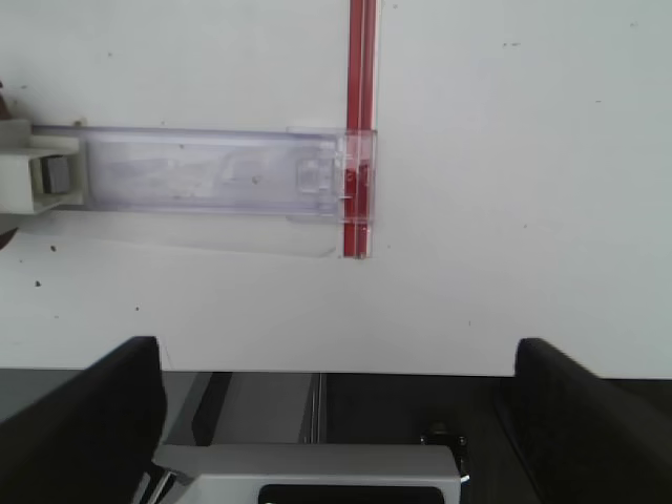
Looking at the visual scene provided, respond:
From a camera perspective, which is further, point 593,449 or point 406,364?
point 406,364

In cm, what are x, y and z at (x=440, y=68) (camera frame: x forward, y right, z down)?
(20.5, 4.0, -6.7)

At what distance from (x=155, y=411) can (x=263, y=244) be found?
0.372ft

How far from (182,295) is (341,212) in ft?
0.262

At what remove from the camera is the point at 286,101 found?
20.6 centimetres

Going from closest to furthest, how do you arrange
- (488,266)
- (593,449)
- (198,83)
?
1. (593,449)
2. (198,83)
3. (488,266)

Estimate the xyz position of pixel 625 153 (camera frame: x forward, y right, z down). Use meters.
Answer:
(0.216, 0.119, -0.034)

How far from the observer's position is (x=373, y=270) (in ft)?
0.743

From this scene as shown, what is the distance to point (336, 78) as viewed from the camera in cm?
20.5

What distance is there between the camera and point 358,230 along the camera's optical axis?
22.1cm

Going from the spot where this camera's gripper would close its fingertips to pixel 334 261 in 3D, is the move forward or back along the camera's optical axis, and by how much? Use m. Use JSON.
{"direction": "forward", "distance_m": 0.106}

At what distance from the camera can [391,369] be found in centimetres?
23.9

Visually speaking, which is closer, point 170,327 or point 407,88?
point 407,88

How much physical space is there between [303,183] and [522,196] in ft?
0.306

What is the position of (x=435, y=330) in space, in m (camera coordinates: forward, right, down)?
(0.235, 0.044, 0.043)

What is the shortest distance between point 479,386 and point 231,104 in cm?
18.0

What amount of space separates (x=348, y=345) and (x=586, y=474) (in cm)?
15.2

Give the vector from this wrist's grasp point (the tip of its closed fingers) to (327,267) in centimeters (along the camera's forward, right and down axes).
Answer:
(10.6, -0.5, -1.9)

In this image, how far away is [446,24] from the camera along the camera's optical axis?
201mm

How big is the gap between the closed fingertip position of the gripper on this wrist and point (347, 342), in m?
0.117

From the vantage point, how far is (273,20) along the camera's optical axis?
0.652 ft

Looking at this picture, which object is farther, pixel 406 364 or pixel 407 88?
pixel 406 364

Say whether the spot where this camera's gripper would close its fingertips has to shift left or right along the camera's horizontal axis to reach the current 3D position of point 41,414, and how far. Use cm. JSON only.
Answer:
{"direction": "left", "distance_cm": 4.8}

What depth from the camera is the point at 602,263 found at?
228mm

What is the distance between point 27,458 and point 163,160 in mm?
156

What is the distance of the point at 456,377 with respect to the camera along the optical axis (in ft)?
0.811

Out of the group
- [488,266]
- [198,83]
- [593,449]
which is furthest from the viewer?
[488,266]
